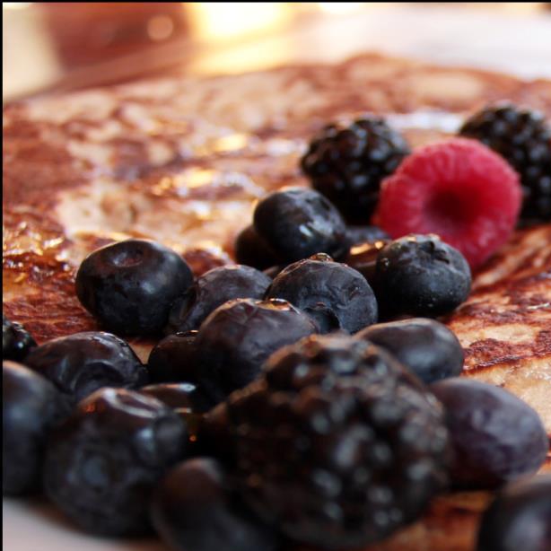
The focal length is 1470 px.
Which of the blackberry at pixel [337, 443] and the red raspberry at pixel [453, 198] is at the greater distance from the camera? red raspberry
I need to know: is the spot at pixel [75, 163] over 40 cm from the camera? No
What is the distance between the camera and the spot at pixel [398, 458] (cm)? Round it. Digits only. 14
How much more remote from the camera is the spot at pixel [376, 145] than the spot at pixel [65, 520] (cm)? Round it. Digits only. 7
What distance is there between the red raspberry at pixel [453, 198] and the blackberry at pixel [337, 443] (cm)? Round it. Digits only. 9
